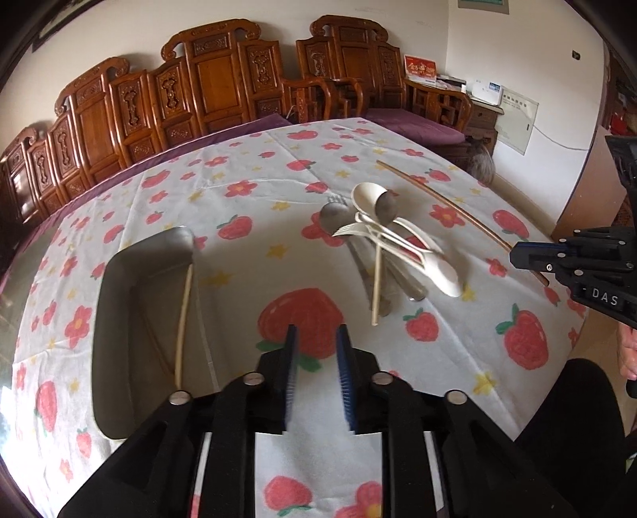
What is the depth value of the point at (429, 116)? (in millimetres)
1135 mm
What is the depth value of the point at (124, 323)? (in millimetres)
208 mm
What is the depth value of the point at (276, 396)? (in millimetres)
73 mm
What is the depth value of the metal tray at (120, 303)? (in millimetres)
211 mm
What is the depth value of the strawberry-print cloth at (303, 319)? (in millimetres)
225 mm
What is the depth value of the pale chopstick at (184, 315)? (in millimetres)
223 mm
